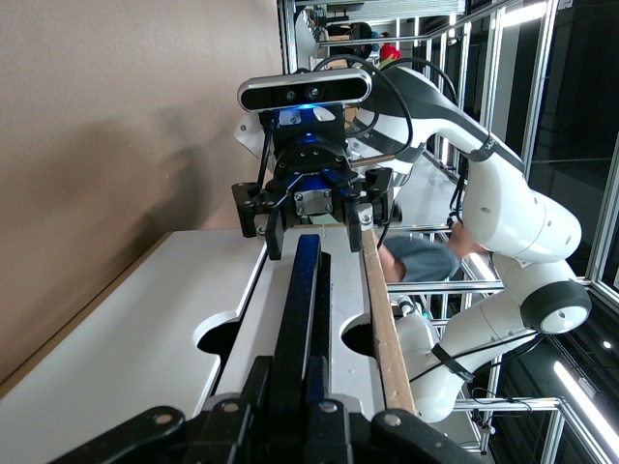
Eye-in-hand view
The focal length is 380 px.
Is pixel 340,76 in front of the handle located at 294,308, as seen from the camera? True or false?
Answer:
false
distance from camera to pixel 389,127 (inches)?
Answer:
around 18.4 inches
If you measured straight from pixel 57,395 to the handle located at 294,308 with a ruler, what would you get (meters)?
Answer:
around 0.128 meters
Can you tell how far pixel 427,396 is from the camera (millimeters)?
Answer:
around 734 millimeters
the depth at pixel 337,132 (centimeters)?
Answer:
around 33.8 centimeters
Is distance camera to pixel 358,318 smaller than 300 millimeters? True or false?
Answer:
true
